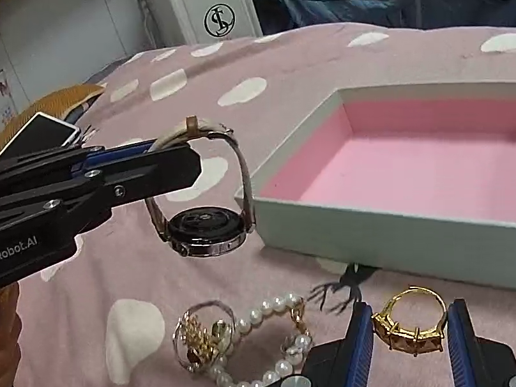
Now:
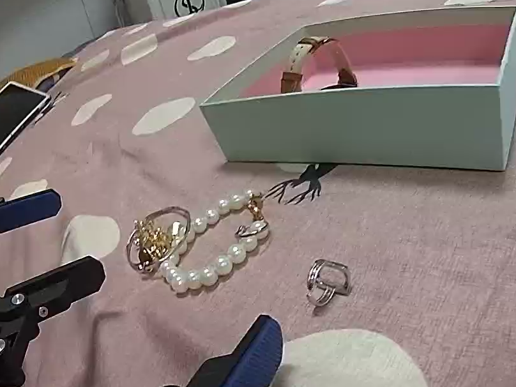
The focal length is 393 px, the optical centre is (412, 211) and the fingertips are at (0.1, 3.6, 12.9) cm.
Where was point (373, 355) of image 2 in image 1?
out of view
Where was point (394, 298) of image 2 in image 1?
out of view
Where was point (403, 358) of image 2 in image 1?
out of view
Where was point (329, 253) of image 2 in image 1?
[372, 379]
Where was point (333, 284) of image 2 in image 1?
out of view
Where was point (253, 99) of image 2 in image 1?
[296, 204]
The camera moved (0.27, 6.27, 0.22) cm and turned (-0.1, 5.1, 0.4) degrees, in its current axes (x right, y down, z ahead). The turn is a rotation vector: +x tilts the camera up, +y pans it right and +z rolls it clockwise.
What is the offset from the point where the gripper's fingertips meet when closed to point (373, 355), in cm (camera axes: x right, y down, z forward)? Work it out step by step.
In image 1: out of view, so can't triangulate
Depth by eye: about 13.0 cm
Right of the camera: about -1.3 cm
Down from the camera: about 5.0 cm
Offset = (right, down, depth) - fingertips = (-1.3, 5.0, 13.0) - (0.1, 3.6, 12.9) = (-1.4, 1.4, 0.1) cm
Between the fingers? maybe
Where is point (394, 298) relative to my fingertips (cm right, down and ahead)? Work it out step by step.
In image 1: out of view, so can't triangulate
Depth by eye: about 15.1 cm
Right of the camera = (x - centre x) * depth / focal length = (394 - 412) * 15.1 / 393 = -0.7 cm
Down from the camera = (y - centre y) * depth / focal length = (298 - 211) * 15.1 / 393 = 3.3 cm
Offset = (right, down, depth) - fingertips = (-0.7, 3.3, 15.1) - (0.1, 3.6, 12.9) = (-0.8, -0.3, 2.2) cm
Between the fingers? no
